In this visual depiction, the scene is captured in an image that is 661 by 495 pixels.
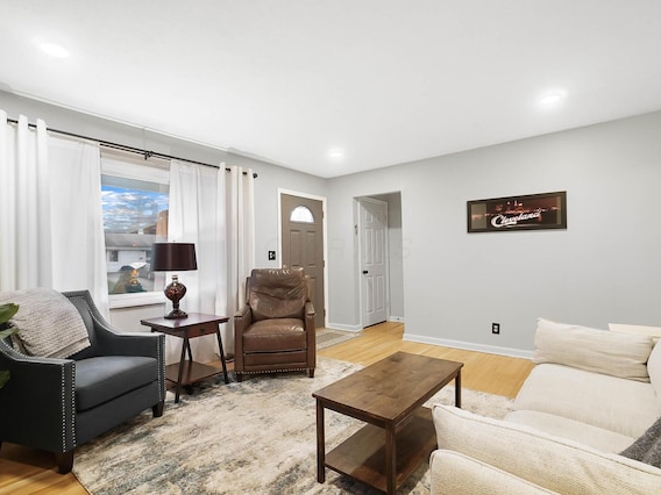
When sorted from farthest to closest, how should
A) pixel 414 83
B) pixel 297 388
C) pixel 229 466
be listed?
pixel 297 388 > pixel 414 83 > pixel 229 466

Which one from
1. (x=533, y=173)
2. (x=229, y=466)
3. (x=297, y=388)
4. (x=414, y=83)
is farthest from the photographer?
(x=533, y=173)

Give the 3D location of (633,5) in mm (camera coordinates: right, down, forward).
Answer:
(1569, -1254, 1715)

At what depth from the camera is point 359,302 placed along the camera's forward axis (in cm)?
526

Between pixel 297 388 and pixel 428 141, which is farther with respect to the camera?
pixel 428 141

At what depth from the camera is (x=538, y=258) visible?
3.66m

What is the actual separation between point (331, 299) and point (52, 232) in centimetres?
360

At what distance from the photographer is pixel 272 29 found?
6.31ft

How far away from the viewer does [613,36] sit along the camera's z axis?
1.96m

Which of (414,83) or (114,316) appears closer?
(414,83)

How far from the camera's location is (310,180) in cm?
525

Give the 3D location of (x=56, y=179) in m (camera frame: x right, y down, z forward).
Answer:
(-2.24, -0.56, 2.82)

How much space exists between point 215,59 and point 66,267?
82.5 inches

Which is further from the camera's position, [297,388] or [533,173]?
[533,173]

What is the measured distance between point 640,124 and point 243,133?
3.81 m

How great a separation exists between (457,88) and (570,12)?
87cm

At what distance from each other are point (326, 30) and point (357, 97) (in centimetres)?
84

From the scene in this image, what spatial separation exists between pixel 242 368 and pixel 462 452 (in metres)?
2.71

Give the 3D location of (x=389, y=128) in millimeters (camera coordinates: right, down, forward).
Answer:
(598, -1204, 3403)

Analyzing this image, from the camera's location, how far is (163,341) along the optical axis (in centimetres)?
254

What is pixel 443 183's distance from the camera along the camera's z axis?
14.2 ft

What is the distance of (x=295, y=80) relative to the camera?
2475 millimetres

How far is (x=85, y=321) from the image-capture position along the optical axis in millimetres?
2569
